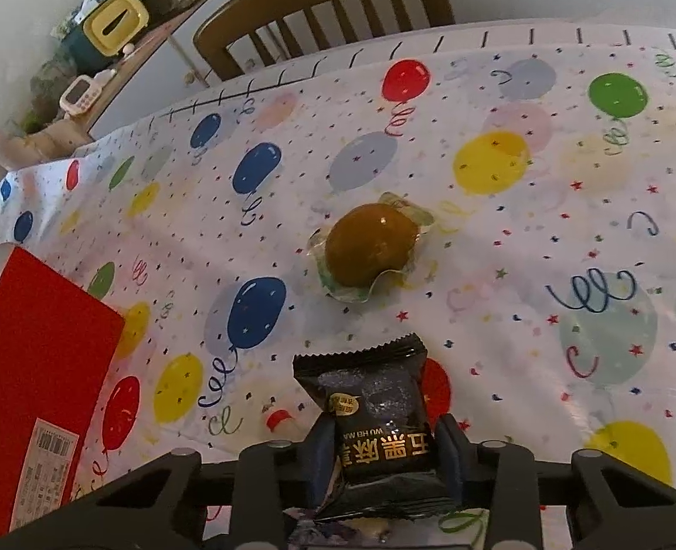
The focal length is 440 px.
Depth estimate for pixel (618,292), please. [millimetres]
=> 161
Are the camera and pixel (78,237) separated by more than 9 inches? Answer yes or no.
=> yes
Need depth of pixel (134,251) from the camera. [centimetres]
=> 35.4
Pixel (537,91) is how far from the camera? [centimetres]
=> 24.6
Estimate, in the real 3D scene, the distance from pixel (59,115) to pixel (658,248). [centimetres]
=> 101.0
